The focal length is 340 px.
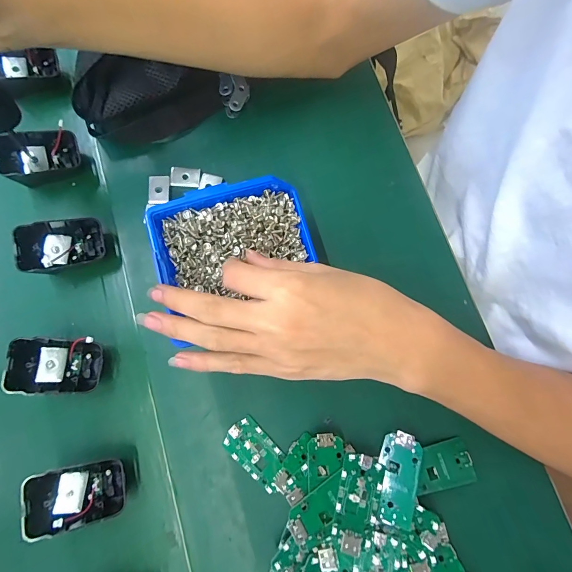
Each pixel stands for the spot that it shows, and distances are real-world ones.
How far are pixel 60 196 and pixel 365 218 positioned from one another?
30.4 cm

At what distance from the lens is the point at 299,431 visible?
11.54 inches

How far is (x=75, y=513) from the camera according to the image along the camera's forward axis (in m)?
0.265

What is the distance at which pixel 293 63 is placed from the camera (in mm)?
300

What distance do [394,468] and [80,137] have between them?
0.428 meters

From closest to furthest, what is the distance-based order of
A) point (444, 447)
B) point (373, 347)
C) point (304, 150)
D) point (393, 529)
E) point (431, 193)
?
point (373, 347)
point (393, 529)
point (444, 447)
point (304, 150)
point (431, 193)

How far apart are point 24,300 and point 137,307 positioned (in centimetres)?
11.2

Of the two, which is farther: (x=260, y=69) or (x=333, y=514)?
(x=260, y=69)

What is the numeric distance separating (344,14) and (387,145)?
11.8cm

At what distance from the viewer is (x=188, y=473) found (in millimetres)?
284

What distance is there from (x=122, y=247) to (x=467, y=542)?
1.259 feet

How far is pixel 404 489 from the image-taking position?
0.273 m

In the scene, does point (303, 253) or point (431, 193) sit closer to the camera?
point (303, 253)

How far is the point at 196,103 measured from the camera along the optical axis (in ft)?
1.084

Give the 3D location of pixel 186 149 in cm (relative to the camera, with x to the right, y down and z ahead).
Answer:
(-10.3, -14.1, 34.1)

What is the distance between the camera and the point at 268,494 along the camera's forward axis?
0.283 metres

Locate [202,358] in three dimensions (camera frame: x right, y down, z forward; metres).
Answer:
(-0.057, 0.047, 0.228)

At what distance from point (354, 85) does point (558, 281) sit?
0.246m

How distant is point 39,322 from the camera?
12.22 inches

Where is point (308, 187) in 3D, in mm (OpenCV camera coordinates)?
(21, -99, 336)

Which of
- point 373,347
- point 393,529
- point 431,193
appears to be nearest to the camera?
point 373,347

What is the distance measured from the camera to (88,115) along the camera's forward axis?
31.0cm

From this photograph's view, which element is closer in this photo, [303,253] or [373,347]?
[373,347]
